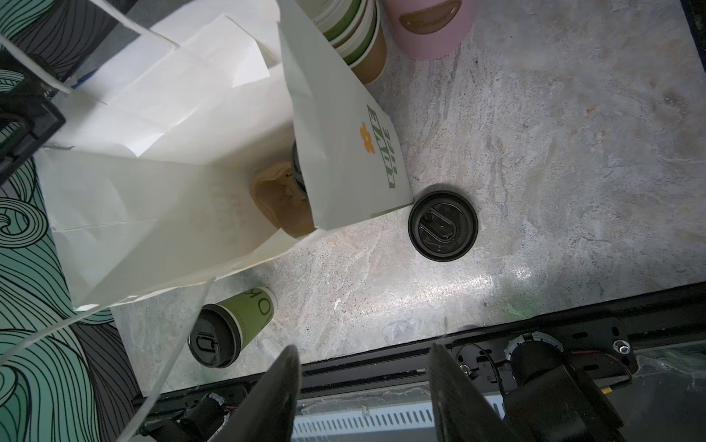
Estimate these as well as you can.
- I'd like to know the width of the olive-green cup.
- 8.1 centimeters wide.
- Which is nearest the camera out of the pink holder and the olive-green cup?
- The pink holder is the nearer one.
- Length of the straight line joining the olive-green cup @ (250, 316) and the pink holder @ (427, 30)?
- About 42.6 centimeters.
